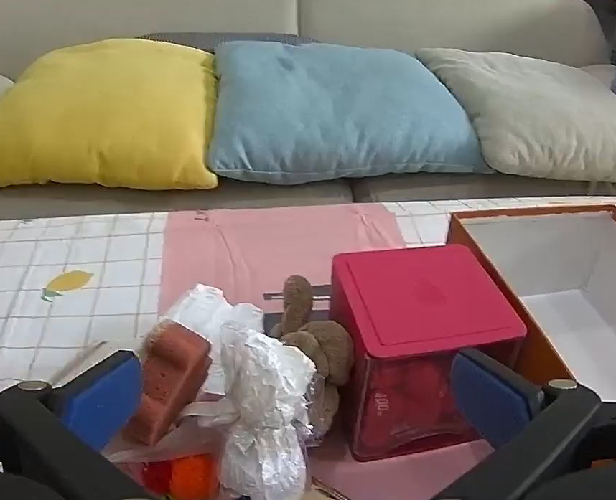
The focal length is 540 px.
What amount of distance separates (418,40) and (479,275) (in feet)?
3.594

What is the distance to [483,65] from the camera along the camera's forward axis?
0.946 m

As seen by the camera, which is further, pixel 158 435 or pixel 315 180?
pixel 315 180

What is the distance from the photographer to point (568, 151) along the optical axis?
29.81 inches

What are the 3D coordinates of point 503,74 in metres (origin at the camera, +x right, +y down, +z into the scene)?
(0.364, -0.322, 0.909)

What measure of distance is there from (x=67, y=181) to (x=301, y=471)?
1.916ft

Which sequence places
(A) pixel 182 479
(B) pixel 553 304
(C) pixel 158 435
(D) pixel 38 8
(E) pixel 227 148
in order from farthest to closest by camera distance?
(D) pixel 38 8 > (E) pixel 227 148 > (B) pixel 553 304 > (A) pixel 182 479 > (C) pixel 158 435

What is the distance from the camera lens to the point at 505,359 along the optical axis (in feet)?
1.166

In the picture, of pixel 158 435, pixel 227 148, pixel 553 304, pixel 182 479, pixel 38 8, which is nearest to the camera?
pixel 158 435

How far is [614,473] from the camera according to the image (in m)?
0.063

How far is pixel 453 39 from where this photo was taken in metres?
1.331

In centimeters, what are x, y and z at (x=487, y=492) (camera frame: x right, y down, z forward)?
(2.5, 3.3, 6.5)

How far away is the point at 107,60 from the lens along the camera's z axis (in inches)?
33.20

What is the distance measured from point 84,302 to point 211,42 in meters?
0.733

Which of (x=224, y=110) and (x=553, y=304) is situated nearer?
(x=553, y=304)

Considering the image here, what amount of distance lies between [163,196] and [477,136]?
0.478 metres

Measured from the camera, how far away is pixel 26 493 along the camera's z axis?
59mm

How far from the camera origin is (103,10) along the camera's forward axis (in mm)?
1217

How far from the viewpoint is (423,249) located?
0.421 metres

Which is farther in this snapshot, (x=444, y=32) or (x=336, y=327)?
(x=444, y=32)

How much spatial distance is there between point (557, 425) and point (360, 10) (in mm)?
1373

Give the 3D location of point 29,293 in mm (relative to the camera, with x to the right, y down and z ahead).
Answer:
(-306, 49, 532)

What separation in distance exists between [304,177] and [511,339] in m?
0.467
